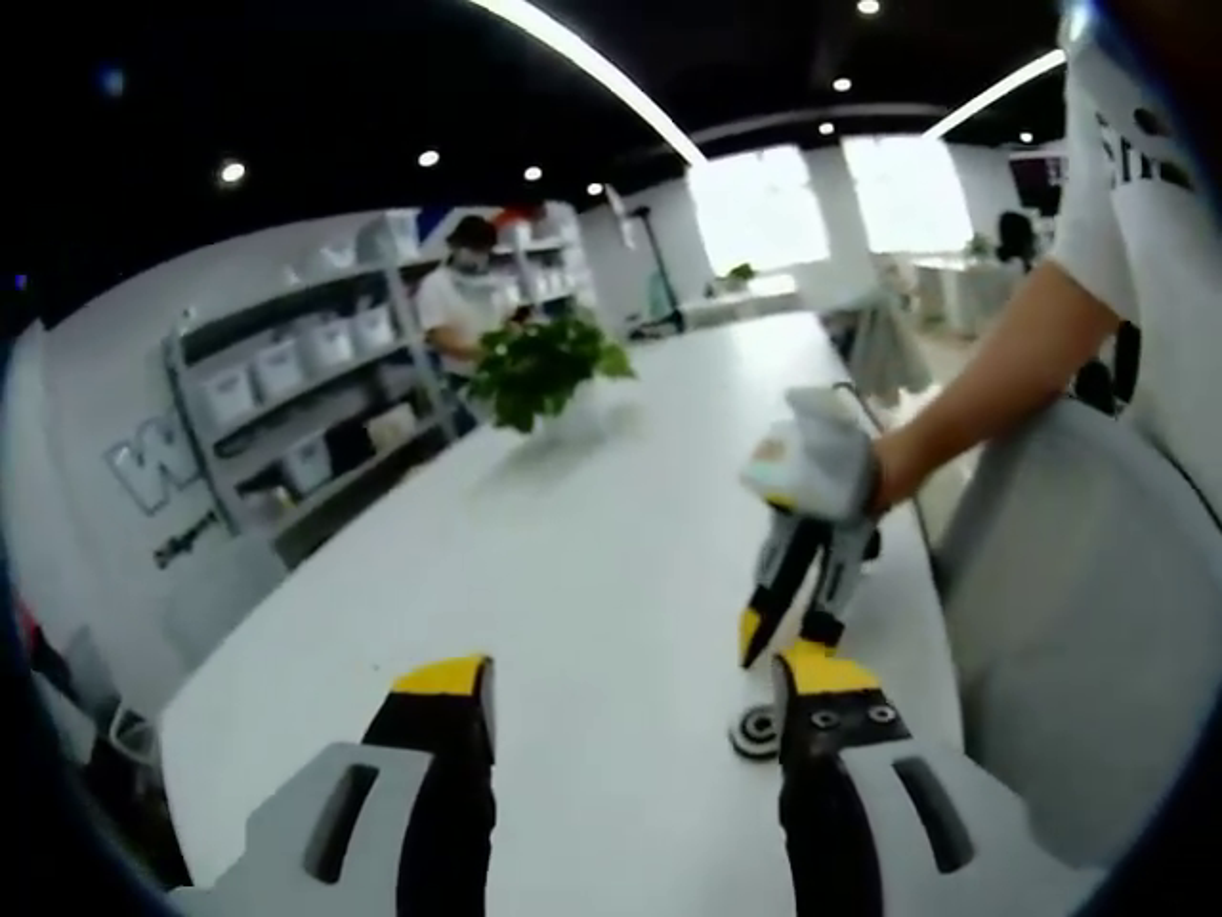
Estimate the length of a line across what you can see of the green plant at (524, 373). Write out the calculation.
Real size ~ 29.4 cm
Edges: (478, 398), (603, 332)
Apparent size = sqrt((603 - 478)**2 + (398 - 332)**2) = 141 px
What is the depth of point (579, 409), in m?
0.85
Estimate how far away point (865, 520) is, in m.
0.22
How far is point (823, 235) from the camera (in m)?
3.96
